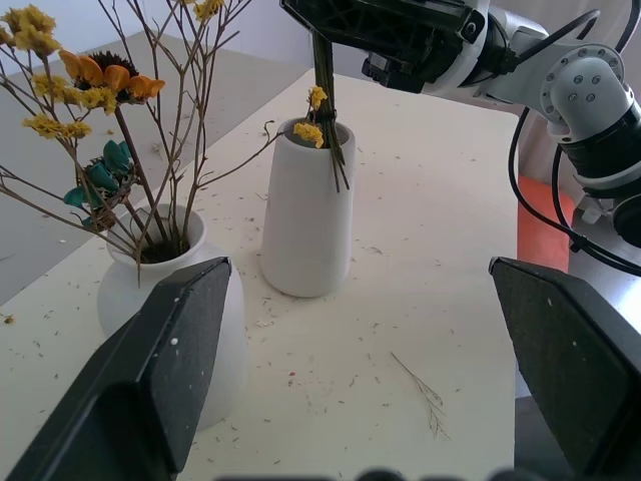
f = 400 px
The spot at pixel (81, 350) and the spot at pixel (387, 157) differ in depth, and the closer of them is the spot at pixel (81, 350).
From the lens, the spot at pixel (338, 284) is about 35.1 centimetres away.
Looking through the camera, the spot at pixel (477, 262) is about 40.5 centimetres away.
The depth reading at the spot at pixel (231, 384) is 25.0 centimetres.
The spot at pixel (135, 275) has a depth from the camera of 18.6 centimetres.
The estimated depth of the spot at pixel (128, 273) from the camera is 18.8 centimetres.
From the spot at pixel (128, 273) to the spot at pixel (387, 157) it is 42.6 centimetres.
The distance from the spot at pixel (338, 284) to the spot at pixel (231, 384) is 13.5 centimetres.
